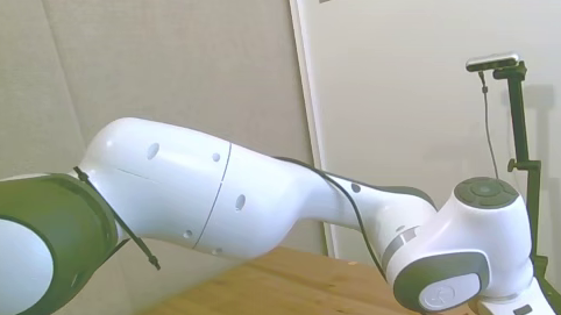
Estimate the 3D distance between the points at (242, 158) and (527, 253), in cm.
33.4
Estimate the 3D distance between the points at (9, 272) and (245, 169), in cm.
18.4
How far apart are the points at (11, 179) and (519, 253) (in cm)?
48.3
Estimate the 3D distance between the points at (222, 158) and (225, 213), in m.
0.050
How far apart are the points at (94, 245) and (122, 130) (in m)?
0.100
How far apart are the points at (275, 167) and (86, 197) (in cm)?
15.9
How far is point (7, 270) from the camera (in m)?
0.303
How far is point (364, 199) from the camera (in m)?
0.577
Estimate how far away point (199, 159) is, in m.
0.399
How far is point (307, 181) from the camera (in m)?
0.498
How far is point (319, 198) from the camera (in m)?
0.544
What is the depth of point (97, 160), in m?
0.376
